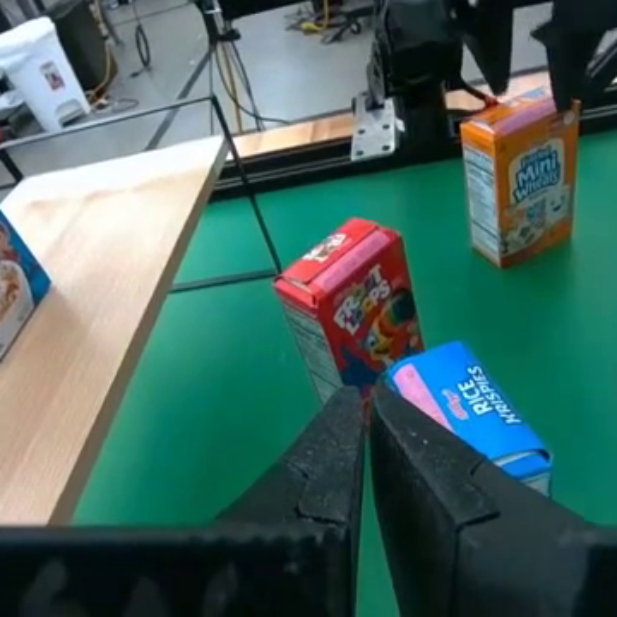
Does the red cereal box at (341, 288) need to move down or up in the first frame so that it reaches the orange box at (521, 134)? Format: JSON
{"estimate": "up"}
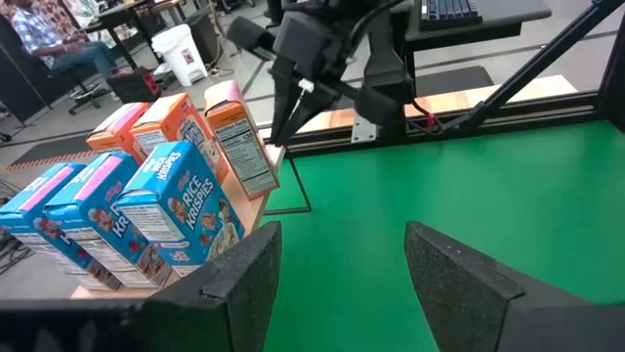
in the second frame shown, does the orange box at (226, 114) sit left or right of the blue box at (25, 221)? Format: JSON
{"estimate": "right"}
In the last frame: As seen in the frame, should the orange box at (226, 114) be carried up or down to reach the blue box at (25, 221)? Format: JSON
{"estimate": "down"}
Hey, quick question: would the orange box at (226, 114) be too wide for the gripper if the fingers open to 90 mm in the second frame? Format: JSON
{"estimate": false}
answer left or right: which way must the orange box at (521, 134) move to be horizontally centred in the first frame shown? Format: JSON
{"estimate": "left"}
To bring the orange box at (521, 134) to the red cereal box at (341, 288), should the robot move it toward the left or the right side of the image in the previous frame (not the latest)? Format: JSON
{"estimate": "left"}
